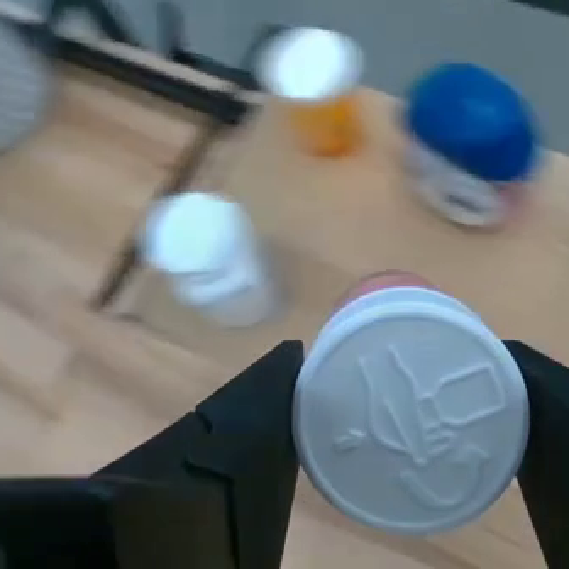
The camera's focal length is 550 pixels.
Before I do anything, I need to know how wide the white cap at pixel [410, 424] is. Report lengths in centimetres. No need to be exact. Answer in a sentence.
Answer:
The white cap at pixel [410, 424] is roughly 4 cm across.
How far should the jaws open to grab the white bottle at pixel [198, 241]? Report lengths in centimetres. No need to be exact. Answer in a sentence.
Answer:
From the image, the width of the white bottle at pixel [198, 241] is estimated at 4 cm.
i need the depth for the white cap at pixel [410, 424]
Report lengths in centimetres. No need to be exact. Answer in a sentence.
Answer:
The white cap at pixel [410, 424] sits 9 cm from the camera.
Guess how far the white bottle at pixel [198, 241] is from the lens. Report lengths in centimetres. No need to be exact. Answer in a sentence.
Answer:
The white bottle at pixel [198, 241] has a depth from the camera of 25 cm.
